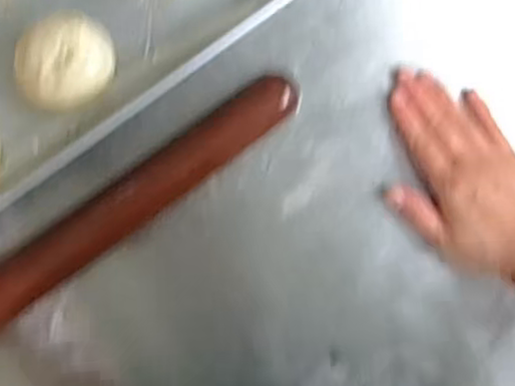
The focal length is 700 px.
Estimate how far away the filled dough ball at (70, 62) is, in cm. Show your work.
Endpoints: (13, 62), (116, 62)
Real span ≈ 7.3 cm
Span in pixels = 116 − 13 = 103 px
Depth = focal length × real span ÷ span in pixels = 700 × 7.3 ÷ 103 = 49.6 cm
